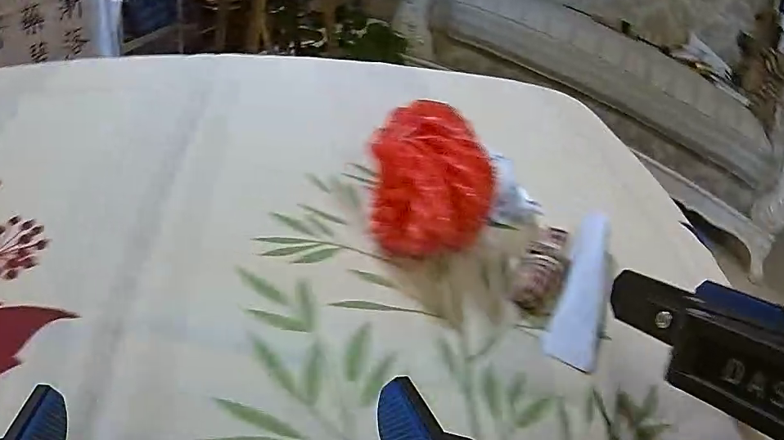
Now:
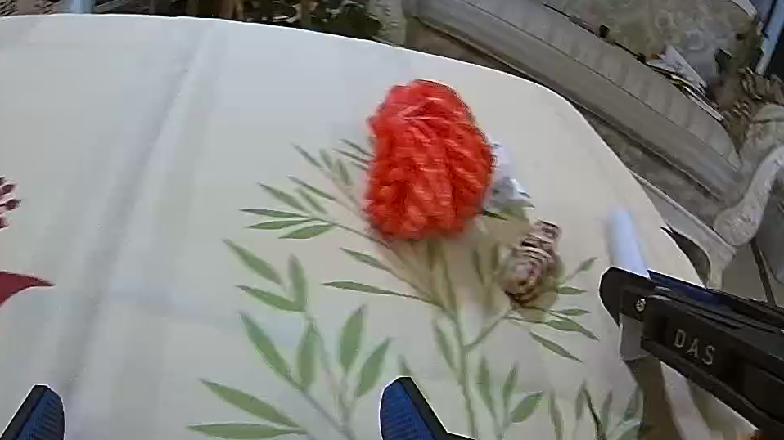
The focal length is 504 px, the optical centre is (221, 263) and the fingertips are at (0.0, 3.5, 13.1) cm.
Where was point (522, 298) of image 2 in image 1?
[530, 306]
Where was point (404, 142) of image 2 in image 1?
[402, 162]
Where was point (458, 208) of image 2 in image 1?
[460, 222]
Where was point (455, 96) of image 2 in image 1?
[453, 113]
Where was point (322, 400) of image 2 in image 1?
[327, 413]
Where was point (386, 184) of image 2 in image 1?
[388, 204]
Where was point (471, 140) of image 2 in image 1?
[469, 155]
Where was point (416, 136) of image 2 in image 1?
[414, 156]
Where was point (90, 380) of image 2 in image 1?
[112, 401]
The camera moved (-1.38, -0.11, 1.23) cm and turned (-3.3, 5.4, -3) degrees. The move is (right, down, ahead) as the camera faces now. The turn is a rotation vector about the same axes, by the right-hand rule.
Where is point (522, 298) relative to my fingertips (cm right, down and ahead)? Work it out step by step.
Match in image 1: (530, 306)
Lens distortion: significant, but it mostly cancels in the depth
Without the rotation = (530, 306) rotated by (3.3, -5.4, 3) degrees = (465, 289)
Parallax in x = 465 - 522 = -57 px
Pixels from centre = 465 - 221 = 244 px
Depth = (focal length * move right - pixels from centre * move ahead) / parallax = (504 * (-1.38) - 244 * 1.23) / (-57) = (-695.52 - 300.12) / (-57) = -995.64 / (-57) = 17.5 cm
Right of the camera ~ 12.0 cm
Down from the camera ~ 1.4 cm
Offset = (right, down, depth) - fingertips = (12.0, 1.4, 17.5) - (0.0, 3.5, 13.1) = (12.0, -2.1, 4.4) cm
Between the fingers? no
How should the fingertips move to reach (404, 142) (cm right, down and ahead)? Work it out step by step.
Match in image 1: (402, 162)
Lens distortion: small
Without the rotation = (402, 162) rotated by (3.3, -5.4, 3) degrees = (358, 143)
Parallax in x = 358 - 404 = -46 px
Pixels from centre = 358 - 221 = 137 px
Depth = (focal length * move right - pixels from centre * move ahead) / parallax = (504 * (-1.38) - 137 * 1.23) / (-46) = (-695.52 - 168.51) / (-46) = -864.03 / (-46) = 18.8 cm
Right of the camera ~ 7.3 cm
Down from the camera ~ -4.9 cm
Offset = (right, down, depth) - fingertips = (7.3, -4.9, 18.8) - (0.0, 3.5, 13.1) = (7.3, -8.4, 5.7) cm
Between the fingers? no
